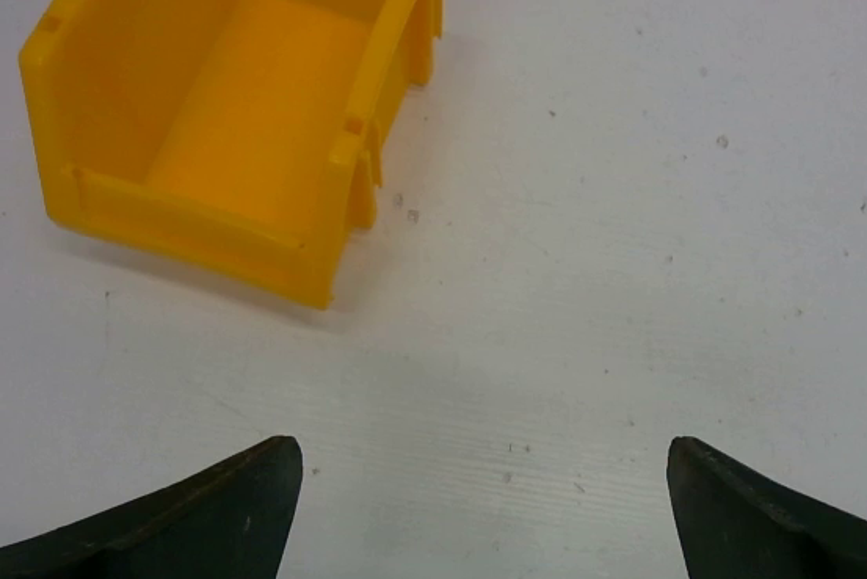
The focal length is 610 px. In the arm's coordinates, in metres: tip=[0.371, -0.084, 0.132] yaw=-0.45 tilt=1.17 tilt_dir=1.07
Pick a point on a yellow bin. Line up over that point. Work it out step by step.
Yellow bin: at (210, 131)
Spot straight below the gripper: (453, 528)
Gap right in the image ≈ -0.125 m
Gap up in the image ≈ 0.187 m
Image right, in the arm's axes = (cos(yaw), sin(yaw)) = (cos(-0.45), sin(-0.45)) = (0.900, -0.435)
Image up, in the arm's axes = (-sin(yaw), cos(yaw)) = (0.435, 0.900)
Move = gap right × image right + gap up × image up = -0.125 × (0.900, -0.435) + 0.187 × (0.435, 0.900) = (-0.031, 0.223) m
Goal = tip + move = (0.371, -0.084) + (-0.031, 0.223) = (0.340, 0.139) m
Length of the move = √((-0.031)² + 0.223²) = 0.225 m
Lined up before moving (within 0.02 m)? 0.225 ≥ 0.02, so no
